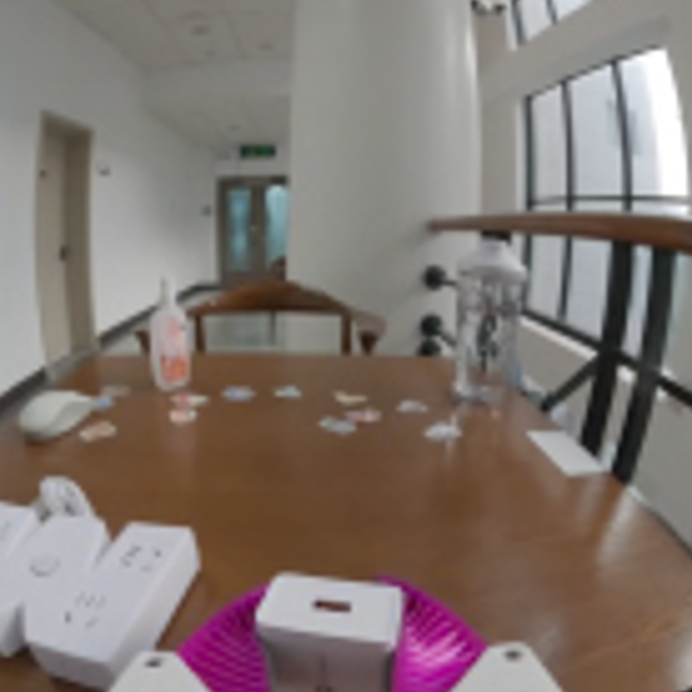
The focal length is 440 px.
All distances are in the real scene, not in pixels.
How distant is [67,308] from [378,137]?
3046 mm

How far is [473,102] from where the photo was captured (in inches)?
63.41

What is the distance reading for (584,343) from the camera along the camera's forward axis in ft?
2.13

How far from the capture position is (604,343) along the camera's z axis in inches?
22.57

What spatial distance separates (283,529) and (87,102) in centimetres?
419.9

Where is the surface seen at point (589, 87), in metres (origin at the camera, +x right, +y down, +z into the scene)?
(3.056, -3.390, 4.076)

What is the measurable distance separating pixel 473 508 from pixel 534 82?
6750 millimetres

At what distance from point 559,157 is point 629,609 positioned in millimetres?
6329

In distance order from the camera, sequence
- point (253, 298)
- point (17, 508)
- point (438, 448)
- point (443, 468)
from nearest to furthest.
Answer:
1. point (17, 508)
2. point (443, 468)
3. point (438, 448)
4. point (253, 298)

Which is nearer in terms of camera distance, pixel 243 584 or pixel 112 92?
pixel 243 584

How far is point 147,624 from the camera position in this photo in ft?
0.54

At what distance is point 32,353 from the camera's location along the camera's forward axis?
2494 millimetres

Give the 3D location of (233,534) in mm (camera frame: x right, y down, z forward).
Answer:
(-77, 127, 273)

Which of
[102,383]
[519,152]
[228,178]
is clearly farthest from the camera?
[228,178]

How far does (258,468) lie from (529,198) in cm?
678.4

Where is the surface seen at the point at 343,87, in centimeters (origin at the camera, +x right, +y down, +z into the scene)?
(0.5, -102.0, 149.8)

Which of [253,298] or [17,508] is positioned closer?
[17,508]

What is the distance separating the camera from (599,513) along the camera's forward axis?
0.30 metres

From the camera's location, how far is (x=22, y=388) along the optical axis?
234.1 centimetres

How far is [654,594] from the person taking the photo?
7.97 inches

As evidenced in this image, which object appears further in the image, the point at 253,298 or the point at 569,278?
the point at 569,278

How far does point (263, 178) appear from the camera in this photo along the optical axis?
22.008ft

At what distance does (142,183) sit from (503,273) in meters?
5.04
